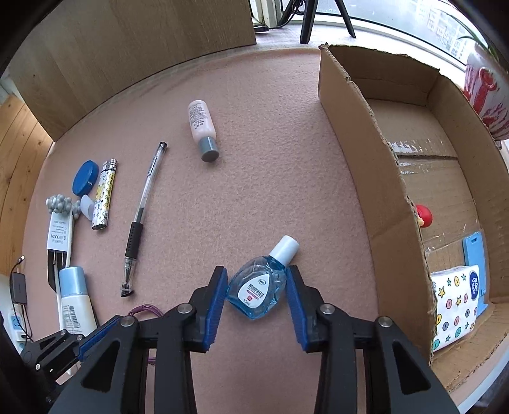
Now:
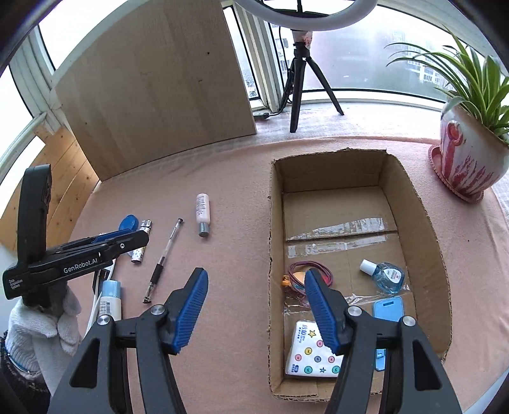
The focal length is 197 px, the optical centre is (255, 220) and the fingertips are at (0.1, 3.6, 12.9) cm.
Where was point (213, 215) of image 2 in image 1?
[219, 128]
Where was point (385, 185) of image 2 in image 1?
[436, 107]
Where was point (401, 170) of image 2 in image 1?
[458, 93]
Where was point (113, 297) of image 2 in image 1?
[78, 296]
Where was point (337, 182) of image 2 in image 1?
[389, 93]
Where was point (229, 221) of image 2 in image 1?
[249, 134]
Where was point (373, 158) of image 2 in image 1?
[426, 75]
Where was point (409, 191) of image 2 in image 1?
[471, 117]
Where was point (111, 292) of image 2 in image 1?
[74, 287]
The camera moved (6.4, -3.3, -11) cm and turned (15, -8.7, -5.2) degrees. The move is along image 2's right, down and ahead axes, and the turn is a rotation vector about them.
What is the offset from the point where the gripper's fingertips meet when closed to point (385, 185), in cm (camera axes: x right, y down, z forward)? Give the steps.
In image 1: (436, 107)
Lens distortion: too large to triangulate
Estimated depth ~ 23.4 cm
Right of the camera ~ 18.7 cm
Down from the camera ~ -5.1 cm
Offset = (right, down, depth) - fingertips = (18.7, -5.1, 23.4) - (0.1, 3.6, 12.9) = (18.6, -8.7, 10.5) cm
Would the fingertips close on that exact spot? no
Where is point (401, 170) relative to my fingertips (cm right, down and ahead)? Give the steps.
In image 1: (458, 93)
Lens distortion: too large to triangulate
Estimated depth ~ 18.9 cm
Right of the camera ~ 18.2 cm
Down from the camera ~ -6.3 cm
Offset = (right, down, depth) - fingertips = (18.2, -6.3, 18.9) - (0.1, 3.6, 12.9) = (18.1, -9.9, 6.0) cm
Would the fingertips close on that exact spot? no
